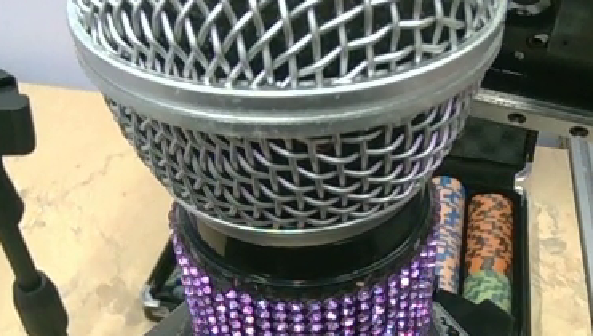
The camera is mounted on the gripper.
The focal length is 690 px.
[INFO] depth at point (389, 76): 7cm
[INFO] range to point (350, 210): 8cm
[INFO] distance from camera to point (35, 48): 83cm
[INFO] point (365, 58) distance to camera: 7cm
